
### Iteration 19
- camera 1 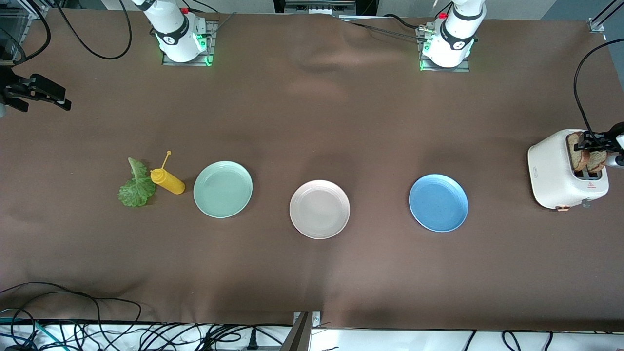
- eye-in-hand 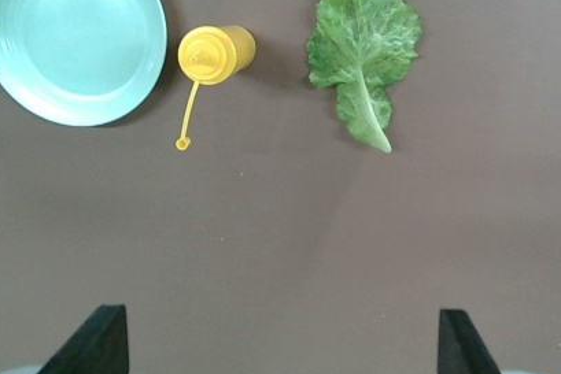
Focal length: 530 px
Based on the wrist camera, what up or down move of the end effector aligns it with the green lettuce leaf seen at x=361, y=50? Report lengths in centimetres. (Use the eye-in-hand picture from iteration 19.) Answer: up 9.5 cm
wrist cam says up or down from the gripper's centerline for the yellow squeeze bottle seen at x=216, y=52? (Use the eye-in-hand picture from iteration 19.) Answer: up

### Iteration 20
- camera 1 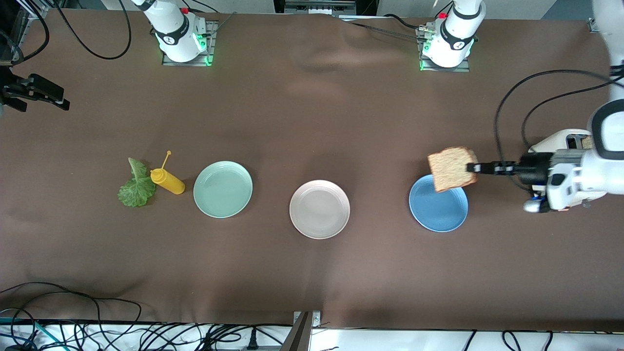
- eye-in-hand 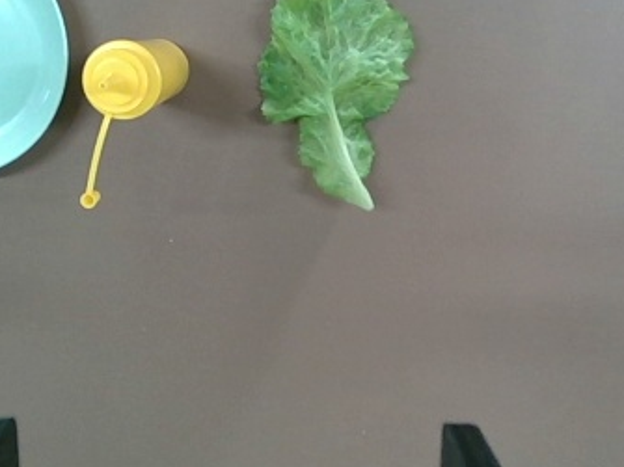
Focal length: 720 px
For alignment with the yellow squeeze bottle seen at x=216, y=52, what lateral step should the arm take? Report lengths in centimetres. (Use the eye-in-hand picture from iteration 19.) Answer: left 7.1 cm
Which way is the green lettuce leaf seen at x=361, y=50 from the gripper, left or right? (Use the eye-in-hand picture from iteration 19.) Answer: right
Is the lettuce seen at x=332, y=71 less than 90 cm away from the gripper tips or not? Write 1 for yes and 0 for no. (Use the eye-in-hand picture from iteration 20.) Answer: 1
